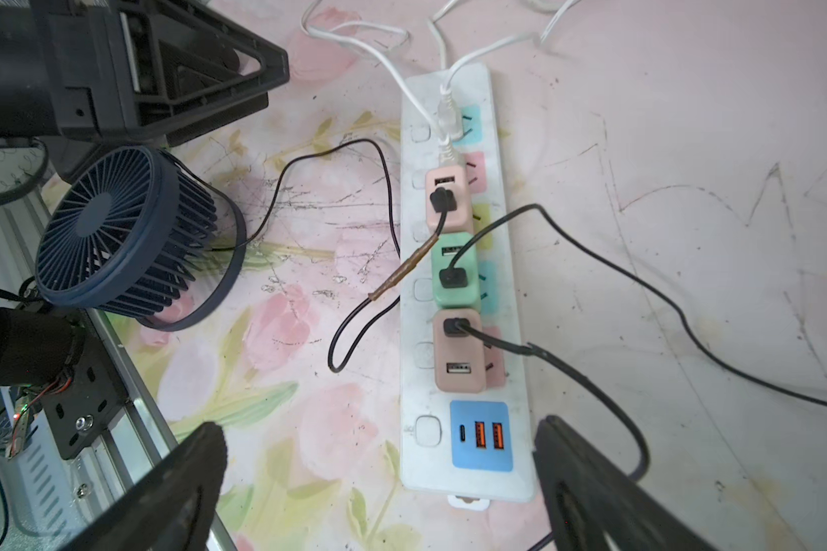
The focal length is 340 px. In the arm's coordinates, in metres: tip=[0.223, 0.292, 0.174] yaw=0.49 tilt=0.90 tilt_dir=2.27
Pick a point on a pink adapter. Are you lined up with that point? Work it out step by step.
Pink adapter: at (459, 220)
Going straight down, the gripper lands at: (430, 421)
Offset right in the image ≈ 0.029 m
Offset up in the image ≈ 0.108 m
Image right, in the arm's axes = (cos(yaw), sin(yaw)) = (cos(0.49), sin(0.49)) = (0.882, 0.471)
Image up, in the arm's axes = (-sin(yaw), cos(yaw)) = (-0.471, 0.882)
Move = offset right * image right + offset up * image up = 0.029 * (0.882, 0.471) + 0.108 * (-0.471, 0.882) = (-0.025, 0.109) m
New position = tip + move = (0.223, 0.292) + (-0.025, 0.109) = (0.198, 0.401) m
Length of the move = sqrt((-0.025)^2 + 0.109^2) = 0.112 m
Lined up (within 0.02 m)? 0.112 >= 0.02, so no
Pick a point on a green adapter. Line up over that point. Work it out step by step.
Green adapter: at (457, 297)
Going straight down, the gripper lands at: (430, 421)
Offset right in the image ≈ 0.024 m
Offset up in the image ≈ 0.062 m
Image right, in the arm's axes = (cos(yaw), sin(yaw)) = (cos(0.49), sin(0.49)) = (0.882, 0.471)
Image up, in the arm's axes = (-sin(yaw), cos(yaw)) = (-0.471, 0.882)
Move = offset right * image right + offset up * image up = 0.024 * (0.882, 0.471) + 0.062 * (-0.471, 0.882) = (-0.008, 0.066) m
New position = tip + move = (0.223, 0.292) + (-0.008, 0.066) = (0.215, 0.358) m
Length of the move = sqrt((-0.008)^2 + 0.066^2) = 0.066 m
Lined up already (within 0.02 m)? 0.066 >= 0.02, so no
